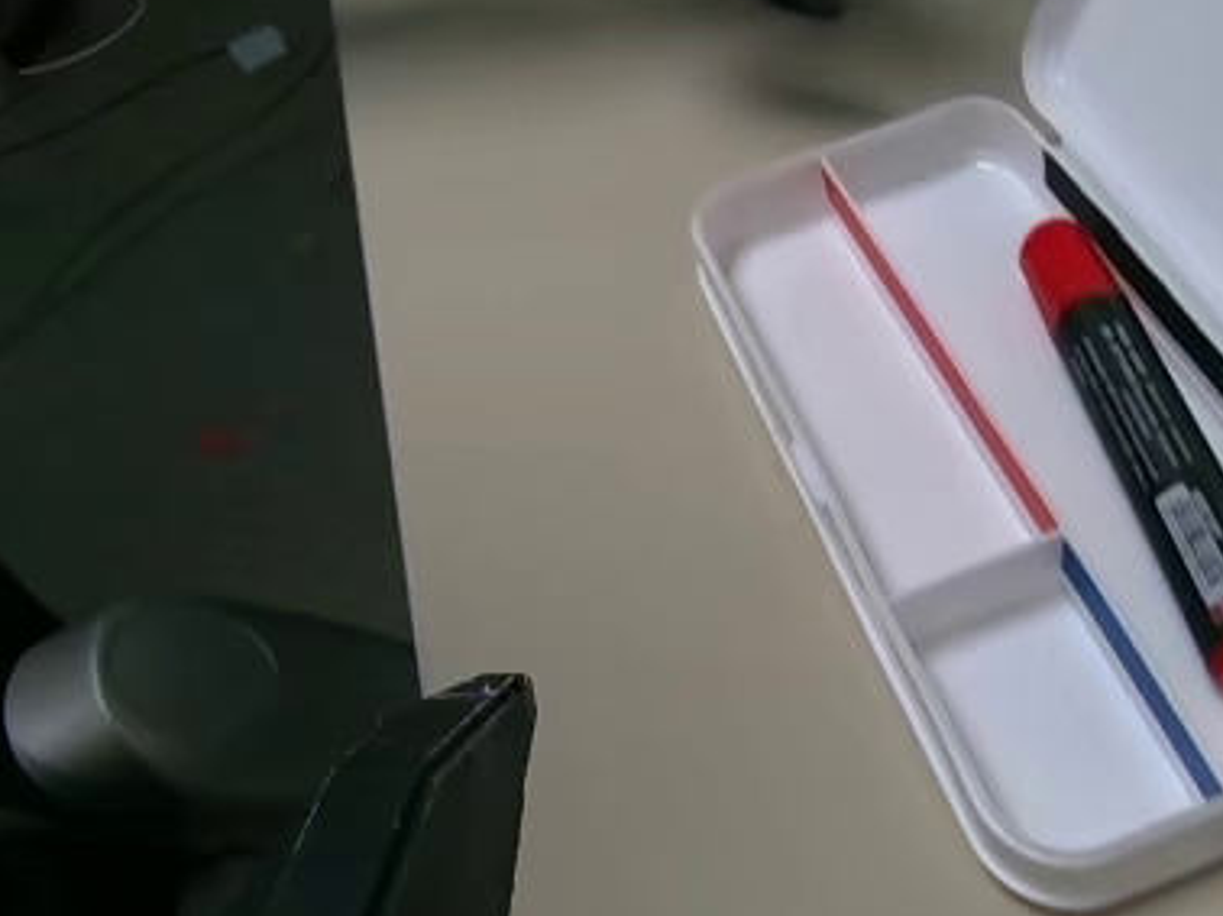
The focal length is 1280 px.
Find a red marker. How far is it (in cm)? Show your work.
Position in the image: (1153, 454)
Opposite edges: (1124, 481), (1201, 439)
Span in pixels = √((1201 - 1124)² + (481 - 439)²) = 88 px
Real span ≈ 1.6 cm
Distance = focal length · real span / span in pixels = 1280 · 1.6 / 88 = 23.3 cm
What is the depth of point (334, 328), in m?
1.58
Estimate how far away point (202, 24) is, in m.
2.12
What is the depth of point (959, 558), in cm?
24.9
